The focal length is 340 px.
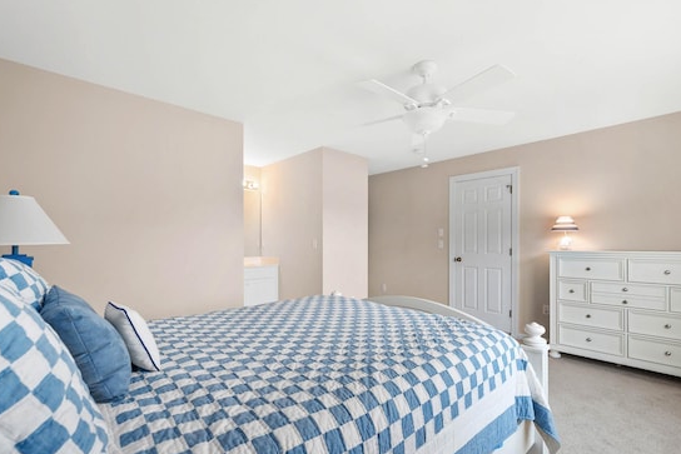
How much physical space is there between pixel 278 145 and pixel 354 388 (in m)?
3.43

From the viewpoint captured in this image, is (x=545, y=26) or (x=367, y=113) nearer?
(x=545, y=26)

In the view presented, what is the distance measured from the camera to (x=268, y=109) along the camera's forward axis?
2.99 metres

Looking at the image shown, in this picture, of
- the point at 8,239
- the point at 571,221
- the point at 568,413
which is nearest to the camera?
the point at 8,239

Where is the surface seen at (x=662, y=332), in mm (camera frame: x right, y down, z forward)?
(2683, 879, 2727)

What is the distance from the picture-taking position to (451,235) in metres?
4.61

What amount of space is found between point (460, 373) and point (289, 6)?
6.20ft

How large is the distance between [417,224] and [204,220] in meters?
3.11

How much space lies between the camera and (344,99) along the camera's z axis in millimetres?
2759

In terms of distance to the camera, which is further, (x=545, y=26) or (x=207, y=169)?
(x=207, y=169)

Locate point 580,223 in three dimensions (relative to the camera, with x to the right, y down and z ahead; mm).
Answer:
(2536, -34, 3524)

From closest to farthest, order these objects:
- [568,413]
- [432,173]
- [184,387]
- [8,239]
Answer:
[184,387] < [8,239] < [568,413] < [432,173]

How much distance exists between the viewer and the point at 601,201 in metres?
3.40

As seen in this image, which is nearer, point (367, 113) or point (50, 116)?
point (50, 116)

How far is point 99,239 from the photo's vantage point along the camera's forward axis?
2517mm

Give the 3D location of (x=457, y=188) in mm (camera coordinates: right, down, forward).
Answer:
(1593, -519, 4571)

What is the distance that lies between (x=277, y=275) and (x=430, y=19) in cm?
325

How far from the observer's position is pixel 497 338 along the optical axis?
1.60m

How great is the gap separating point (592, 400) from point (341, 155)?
344 centimetres

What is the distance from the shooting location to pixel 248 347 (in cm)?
145

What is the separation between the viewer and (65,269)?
7.79ft

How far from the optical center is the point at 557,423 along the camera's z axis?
2084 mm

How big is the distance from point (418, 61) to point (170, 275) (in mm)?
2515
